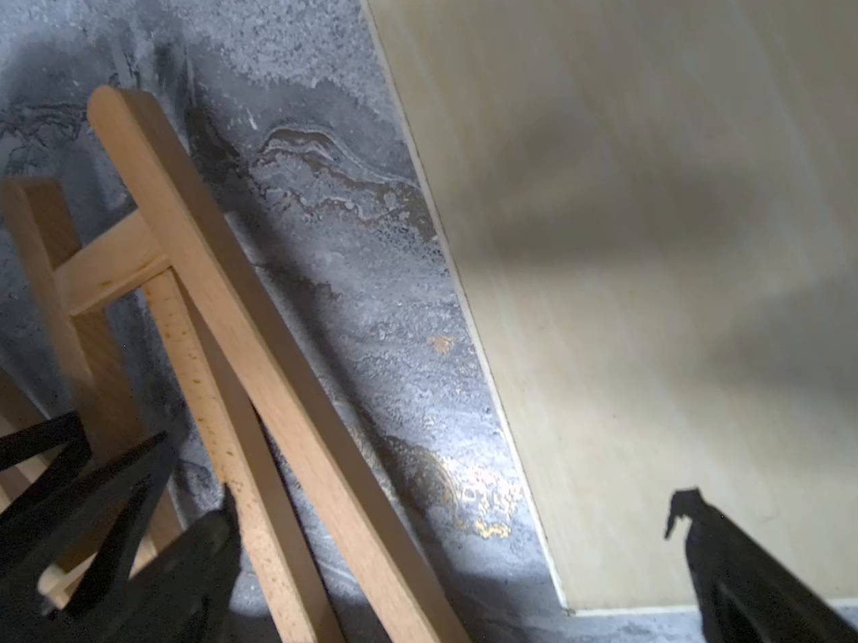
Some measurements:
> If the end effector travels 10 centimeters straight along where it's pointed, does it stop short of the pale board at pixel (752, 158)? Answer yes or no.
No.
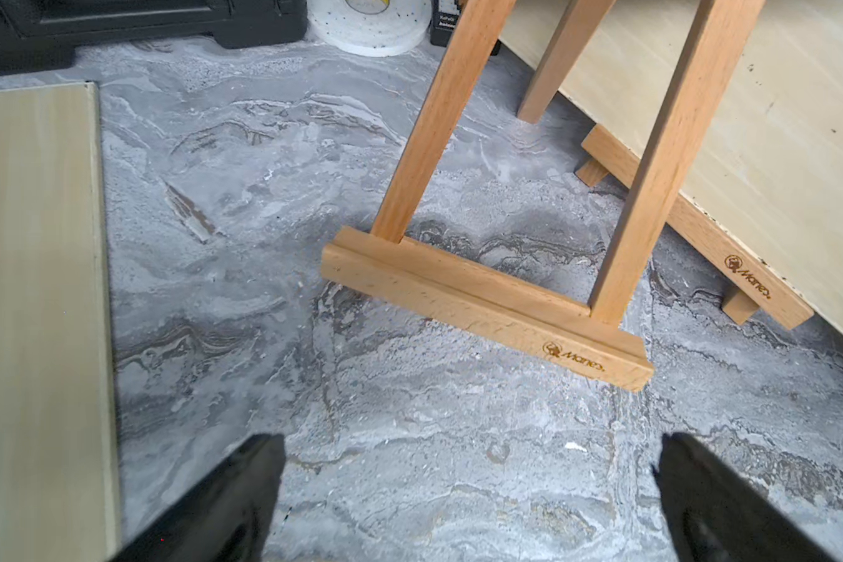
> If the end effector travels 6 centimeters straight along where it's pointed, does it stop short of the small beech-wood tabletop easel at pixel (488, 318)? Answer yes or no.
Yes.
